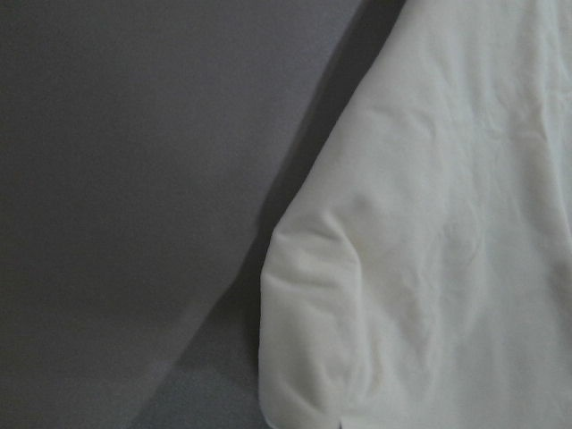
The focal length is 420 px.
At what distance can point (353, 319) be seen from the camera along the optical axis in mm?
168

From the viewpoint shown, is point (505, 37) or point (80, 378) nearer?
point (80, 378)

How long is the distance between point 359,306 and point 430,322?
1.87 inches

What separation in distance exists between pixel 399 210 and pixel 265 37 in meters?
0.088

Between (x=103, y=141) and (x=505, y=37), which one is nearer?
(x=103, y=141)

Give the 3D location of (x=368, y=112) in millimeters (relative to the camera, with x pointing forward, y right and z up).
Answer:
(166, 33, 42)

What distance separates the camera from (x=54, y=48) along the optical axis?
0.421 feet

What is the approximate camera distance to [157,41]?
0.140 metres

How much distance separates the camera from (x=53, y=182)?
13.1cm

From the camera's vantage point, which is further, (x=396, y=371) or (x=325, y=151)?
(x=396, y=371)

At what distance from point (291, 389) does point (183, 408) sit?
4.2 centimetres

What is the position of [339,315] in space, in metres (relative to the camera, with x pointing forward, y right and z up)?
(0.163, 0.021, -0.038)

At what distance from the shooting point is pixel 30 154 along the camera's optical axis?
12.8 cm

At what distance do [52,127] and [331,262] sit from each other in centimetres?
10.6

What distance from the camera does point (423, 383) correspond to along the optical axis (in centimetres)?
20.0

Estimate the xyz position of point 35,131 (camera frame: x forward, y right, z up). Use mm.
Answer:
(128, -78, 26)

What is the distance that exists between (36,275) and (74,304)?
0.59 inches

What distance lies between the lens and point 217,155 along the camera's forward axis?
153 mm

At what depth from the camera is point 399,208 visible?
17.7 cm

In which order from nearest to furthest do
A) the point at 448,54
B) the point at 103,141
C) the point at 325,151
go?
the point at 103,141, the point at 325,151, the point at 448,54

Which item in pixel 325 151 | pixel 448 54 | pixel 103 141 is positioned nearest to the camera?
pixel 103 141

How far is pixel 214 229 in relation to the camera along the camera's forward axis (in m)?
0.155

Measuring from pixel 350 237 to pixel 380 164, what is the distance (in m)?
0.033
